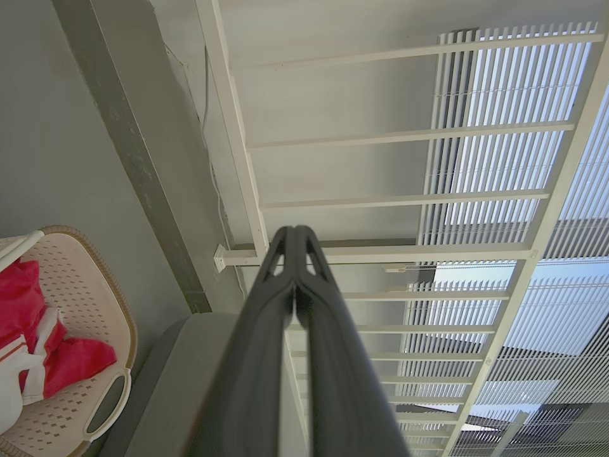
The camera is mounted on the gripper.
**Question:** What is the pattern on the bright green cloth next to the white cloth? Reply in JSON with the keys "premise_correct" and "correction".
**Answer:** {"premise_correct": false, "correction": "There is no bright green cloth; the cloth next to the white one is red."}

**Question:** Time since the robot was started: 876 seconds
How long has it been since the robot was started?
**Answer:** It has been 876 seconds since the robot was started.

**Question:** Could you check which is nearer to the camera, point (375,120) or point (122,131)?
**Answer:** point (122,131)

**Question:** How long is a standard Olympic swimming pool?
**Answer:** A standard Olympic swimming pool is 50 metres long.

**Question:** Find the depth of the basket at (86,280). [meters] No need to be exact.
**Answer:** 0.46 meters

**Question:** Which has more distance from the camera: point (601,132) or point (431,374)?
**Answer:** point (431,374)

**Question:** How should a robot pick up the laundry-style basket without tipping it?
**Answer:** Grip the handles and lift evenly.

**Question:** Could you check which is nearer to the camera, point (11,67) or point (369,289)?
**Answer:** point (11,67)

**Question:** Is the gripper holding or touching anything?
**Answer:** No, the gripper does not appear to be holding or touching anything.

